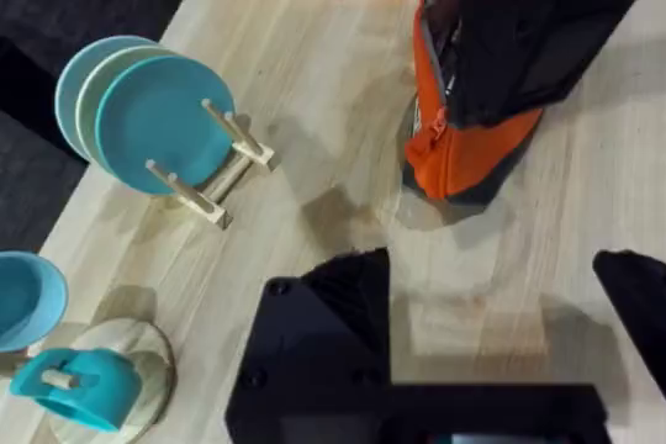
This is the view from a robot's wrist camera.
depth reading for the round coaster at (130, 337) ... 14 inches.
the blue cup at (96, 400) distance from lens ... 11 inches.
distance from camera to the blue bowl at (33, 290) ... 11 inches.
